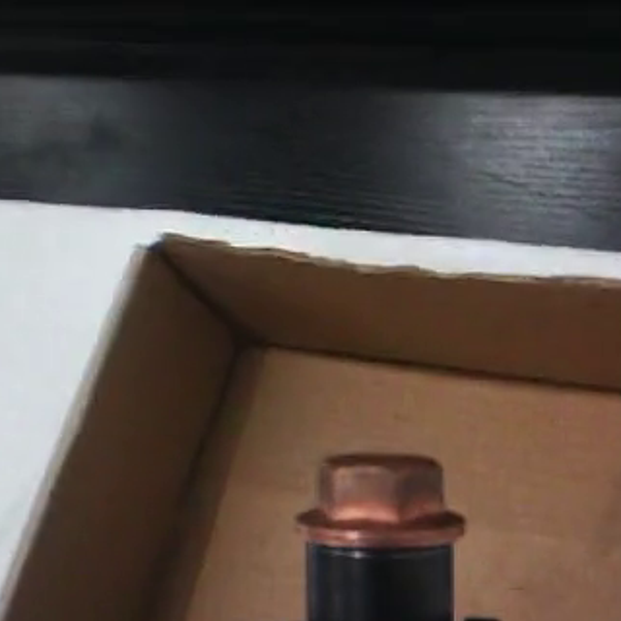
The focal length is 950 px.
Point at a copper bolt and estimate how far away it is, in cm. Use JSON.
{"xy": [381, 499], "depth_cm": 10.5}
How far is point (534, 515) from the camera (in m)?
0.25
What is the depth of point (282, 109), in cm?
34.7
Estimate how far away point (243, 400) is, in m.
0.29
